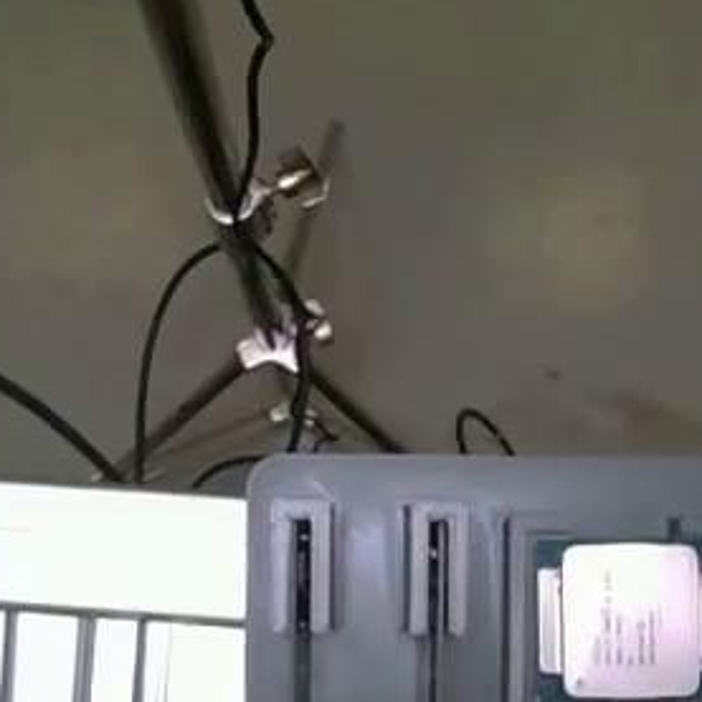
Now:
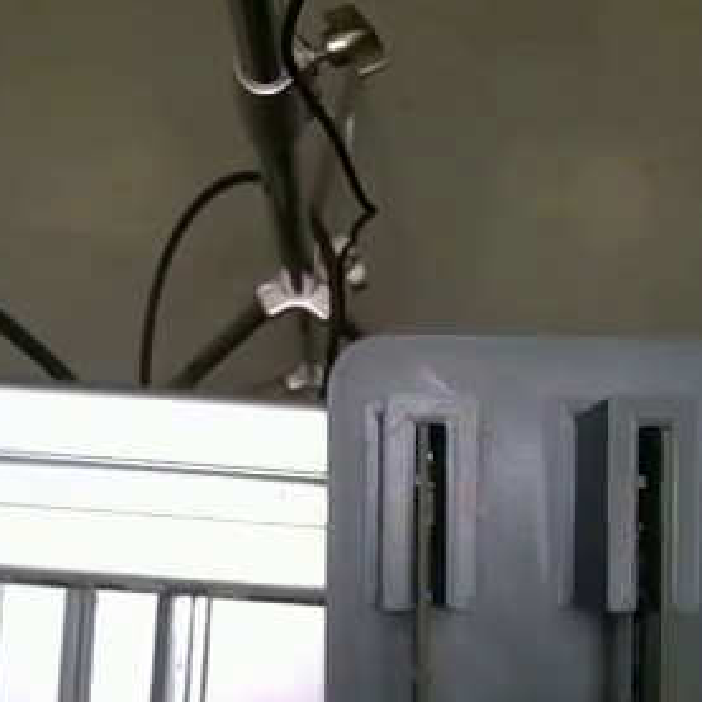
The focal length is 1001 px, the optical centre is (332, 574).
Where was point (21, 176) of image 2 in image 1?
[28, 229]
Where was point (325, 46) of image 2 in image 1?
[277, 184]
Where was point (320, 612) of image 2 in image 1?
[242, 633]
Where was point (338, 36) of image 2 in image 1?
[287, 176]
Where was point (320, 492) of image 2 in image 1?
[243, 556]
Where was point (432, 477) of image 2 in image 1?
[302, 552]
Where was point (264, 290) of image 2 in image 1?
[243, 346]
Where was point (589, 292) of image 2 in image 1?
[544, 334]
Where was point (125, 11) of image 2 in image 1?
[122, 79]
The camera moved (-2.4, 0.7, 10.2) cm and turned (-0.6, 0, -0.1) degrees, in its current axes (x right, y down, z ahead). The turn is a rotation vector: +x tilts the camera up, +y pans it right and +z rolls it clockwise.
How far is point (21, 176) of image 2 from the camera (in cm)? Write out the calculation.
Match in image 1: (28, 229)
Lens distortion: small
Corrected for the turn = (28, 229) rotated by (0.6, 0, 0.1) degrees = (27, 217)
Disparity in y = 217 - 176 = 41 px
Pixels from centre = 217 - 574 = -357 px
Depth = (focal length · move down - pixels from centre · move ahead) / disparity = (1001 · 0.7 - (-357) · 10.2) / 41 = (700.7 - (-3641.4)) / 41 = 4342.1 / 41 = 105.9 cm
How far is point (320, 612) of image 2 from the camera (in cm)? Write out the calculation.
Match in image 1: (242, 633)
Lens distortion: small
Corrected for the turn = (242, 633) rotated by (0.6, 0, 0.1) degrees = (242, 622)
Disparity in x = 242 - 320 = -78 px
Pixels from centre = 242 - 332 = -90 px
Depth = (focal length · move right - pixels from centre · move ahead) / disparity = (1001 · (-2.4) - (-90) · 10.2) / (-78) = (-2402.4 - (-918)) / (-78) = -1484.4 / (-78) = 19.0 cm
